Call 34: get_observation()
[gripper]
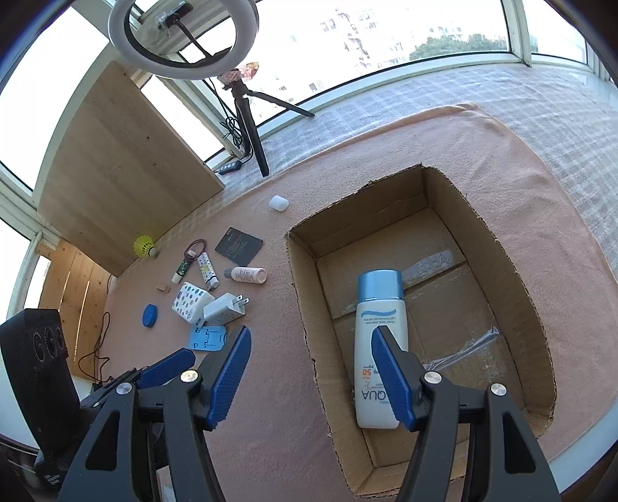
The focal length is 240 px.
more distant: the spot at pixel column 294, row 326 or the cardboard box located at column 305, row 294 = the spot at pixel column 294, row 326
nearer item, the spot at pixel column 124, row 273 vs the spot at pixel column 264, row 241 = the spot at pixel column 264, row 241
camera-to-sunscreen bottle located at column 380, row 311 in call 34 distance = 20 centimeters
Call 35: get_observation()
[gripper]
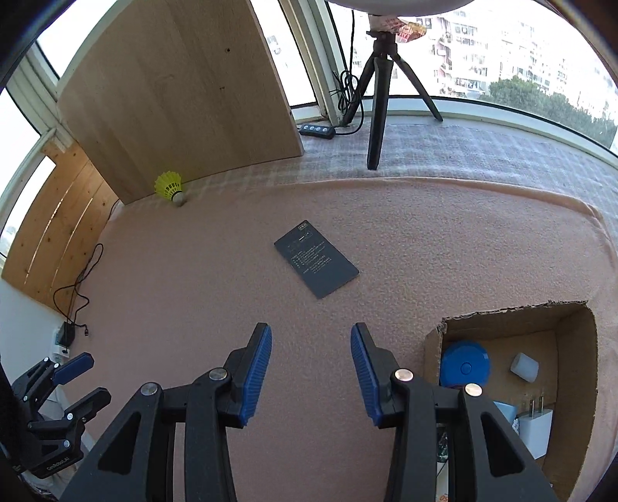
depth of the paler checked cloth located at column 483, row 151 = 26 centimeters
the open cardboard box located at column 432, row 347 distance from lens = 15 centimeters
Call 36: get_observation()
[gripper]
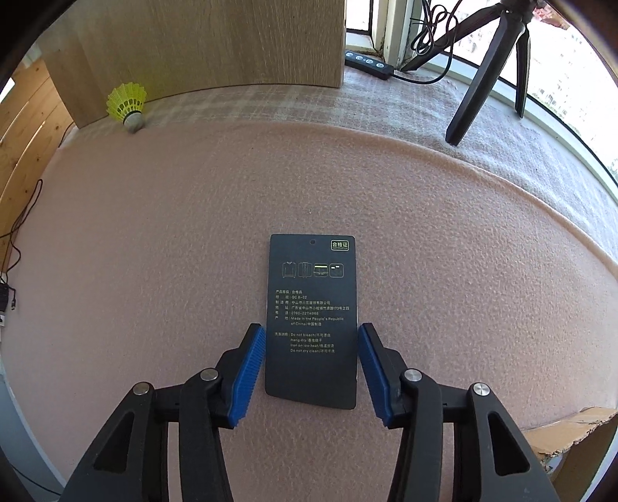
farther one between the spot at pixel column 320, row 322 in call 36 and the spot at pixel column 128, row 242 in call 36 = the spot at pixel column 128, row 242 in call 36
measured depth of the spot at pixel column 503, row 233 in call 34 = 20 centimeters
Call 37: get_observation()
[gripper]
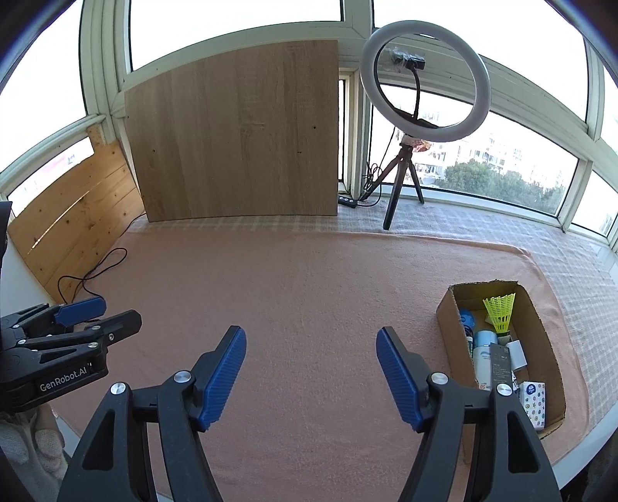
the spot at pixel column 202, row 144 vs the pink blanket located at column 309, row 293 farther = the spot at pixel column 202, row 144
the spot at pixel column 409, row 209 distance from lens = 57 centimeters
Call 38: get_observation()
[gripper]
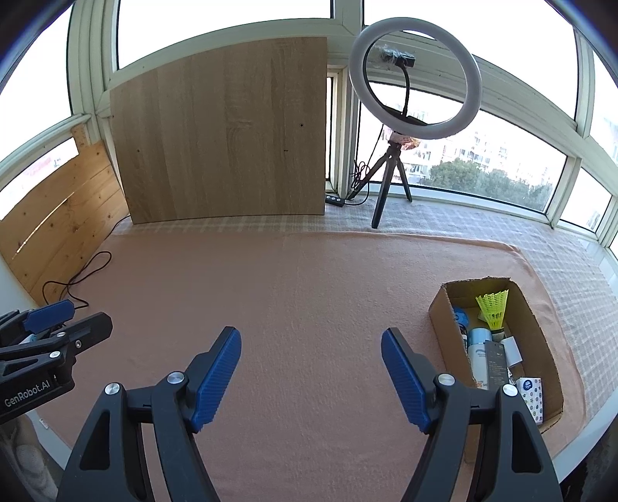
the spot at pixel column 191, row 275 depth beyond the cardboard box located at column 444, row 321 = 12 centimeters
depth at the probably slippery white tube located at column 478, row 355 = 25 centimeters
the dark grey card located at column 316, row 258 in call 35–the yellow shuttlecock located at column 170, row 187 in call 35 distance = 33 centimeters
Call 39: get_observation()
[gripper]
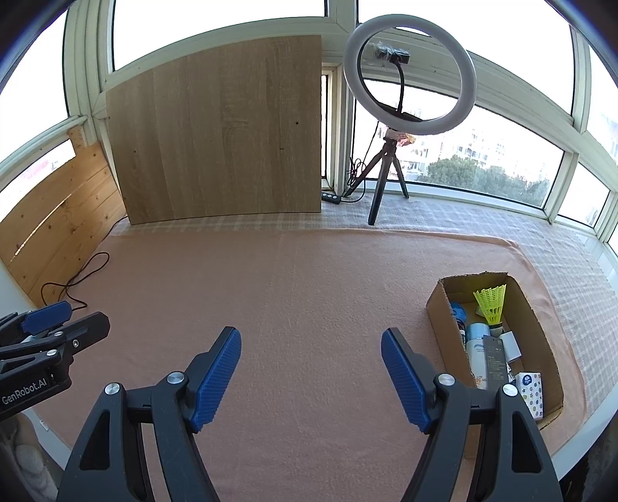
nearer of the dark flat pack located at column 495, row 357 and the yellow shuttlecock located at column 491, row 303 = the dark flat pack
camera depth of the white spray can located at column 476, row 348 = 25 centimeters
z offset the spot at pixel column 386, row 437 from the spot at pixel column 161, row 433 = 17 centimeters
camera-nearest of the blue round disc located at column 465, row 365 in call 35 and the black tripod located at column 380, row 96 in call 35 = the blue round disc
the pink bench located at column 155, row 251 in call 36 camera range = 15 centimeters
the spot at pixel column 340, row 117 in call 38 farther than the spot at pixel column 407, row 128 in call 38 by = 8 centimeters
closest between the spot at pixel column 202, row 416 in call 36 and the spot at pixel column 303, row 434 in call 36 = the spot at pixel column 202, row 416 in call 36
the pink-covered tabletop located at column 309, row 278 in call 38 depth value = 40 centimeters
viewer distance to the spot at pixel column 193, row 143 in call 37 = 46 centimeters
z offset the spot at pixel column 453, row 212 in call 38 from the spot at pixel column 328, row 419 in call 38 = 33 centimeters
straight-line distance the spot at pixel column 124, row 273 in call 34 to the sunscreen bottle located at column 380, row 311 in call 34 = 79 centimeters
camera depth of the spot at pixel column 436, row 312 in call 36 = 12 centimeters
